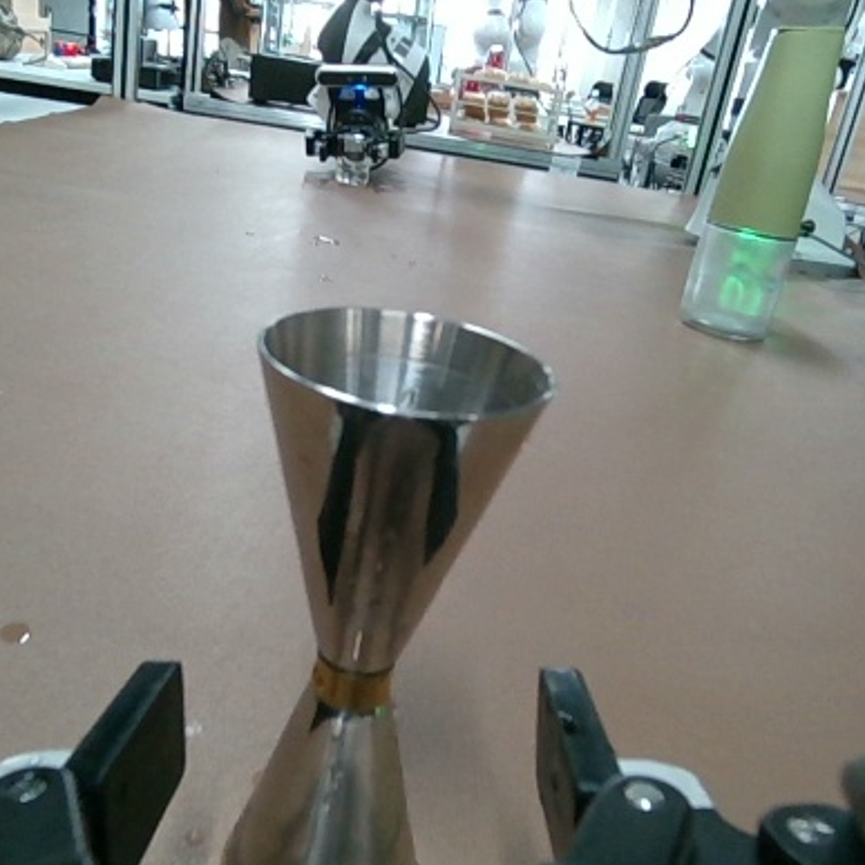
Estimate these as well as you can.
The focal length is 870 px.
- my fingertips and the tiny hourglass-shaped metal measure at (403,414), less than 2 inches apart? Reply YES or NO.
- NO
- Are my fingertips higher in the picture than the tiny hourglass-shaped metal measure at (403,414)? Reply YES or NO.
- NO
